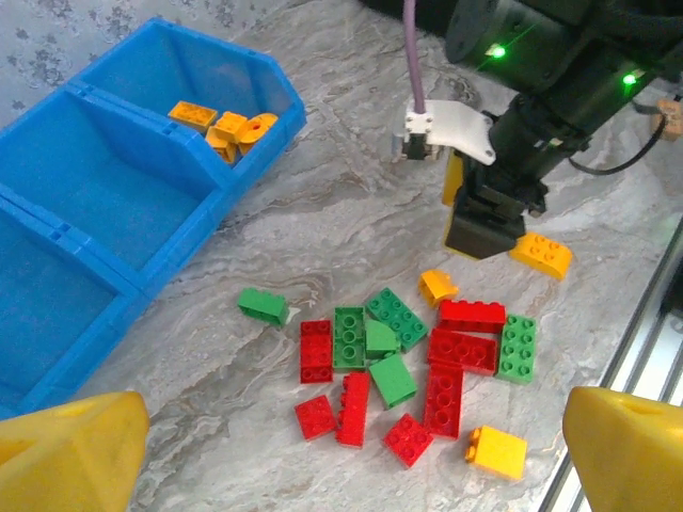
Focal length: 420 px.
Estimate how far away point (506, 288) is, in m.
0.461
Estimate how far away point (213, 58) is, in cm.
54.8
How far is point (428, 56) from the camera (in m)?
0.670
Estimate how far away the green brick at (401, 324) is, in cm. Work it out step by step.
Real size ≈ 6.4 cm
Edge pixels: (375, 296), (418, 342)
Size in pixels = sqrt((418 - 375)^2 + (342 - 296)^2) = 63 px
Depth = focal length * real size / size in pixels = 420 * 6.4 / 63 = 42.7 cm
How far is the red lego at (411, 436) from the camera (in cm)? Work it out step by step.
Real size ≈ 3.2 cm
Edge pixels: (395, 453), (422, 426)
Size in pixels = sqrt((422 - 395)^2 + (453 - 426)^2) = 38 px
Depth = focal length * real size / size in pixels = 420 * 3.2 / 38 = 35.4 cm
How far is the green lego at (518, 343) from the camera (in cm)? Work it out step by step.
Real size ≈ 6.6 cm
Edge pixels: (513, 382), (522, 317)
Size in pixels = sqrt((522 - 513)^2 + (382 - 317)^2) = 66 px
Depth = focal length * real size / size in pixels = 420 * 6.6 / 66 = 42.0 cm
